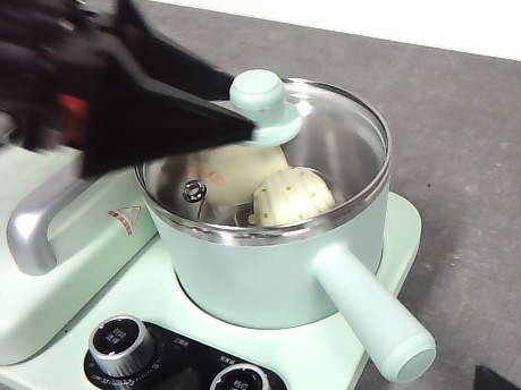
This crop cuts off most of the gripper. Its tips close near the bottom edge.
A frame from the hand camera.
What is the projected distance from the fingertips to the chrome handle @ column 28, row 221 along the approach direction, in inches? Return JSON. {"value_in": 7.5}
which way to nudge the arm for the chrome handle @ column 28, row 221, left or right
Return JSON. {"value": "left"}
